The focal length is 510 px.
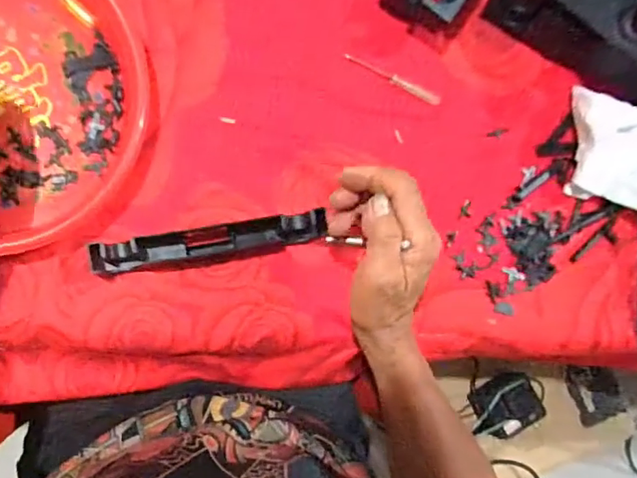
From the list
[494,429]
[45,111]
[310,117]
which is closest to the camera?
[45,111]

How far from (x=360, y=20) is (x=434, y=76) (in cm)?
8.2

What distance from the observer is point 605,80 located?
0.504 meters

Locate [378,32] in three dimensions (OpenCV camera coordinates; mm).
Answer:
(45, -178, 507)

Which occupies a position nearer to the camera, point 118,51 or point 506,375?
point 118,51

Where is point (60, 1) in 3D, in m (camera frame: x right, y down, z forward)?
(-0.215, -0.195, 0.420)

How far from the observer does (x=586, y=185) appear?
1.697ft

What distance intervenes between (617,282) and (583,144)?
0.440 ft

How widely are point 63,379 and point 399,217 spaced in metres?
0.320

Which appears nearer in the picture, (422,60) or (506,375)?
(422,60)

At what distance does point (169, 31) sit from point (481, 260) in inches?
13.38

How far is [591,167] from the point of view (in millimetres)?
510

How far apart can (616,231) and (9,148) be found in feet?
1.779

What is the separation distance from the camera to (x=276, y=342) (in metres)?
0.434

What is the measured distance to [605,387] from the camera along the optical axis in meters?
0.885

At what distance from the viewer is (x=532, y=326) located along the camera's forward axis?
0.505m

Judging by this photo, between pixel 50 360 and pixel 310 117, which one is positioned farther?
pixel 310 117

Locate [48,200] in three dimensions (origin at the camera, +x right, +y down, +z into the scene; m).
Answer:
(-0.221, -0.033, 0.390)

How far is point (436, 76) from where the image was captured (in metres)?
0.507

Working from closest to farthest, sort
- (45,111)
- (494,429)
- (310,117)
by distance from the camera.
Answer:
(45,111), (310,117), (494,429)

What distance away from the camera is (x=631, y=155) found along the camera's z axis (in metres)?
0.506

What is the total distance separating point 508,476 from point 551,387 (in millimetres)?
154

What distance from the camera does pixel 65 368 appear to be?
1.380 feet
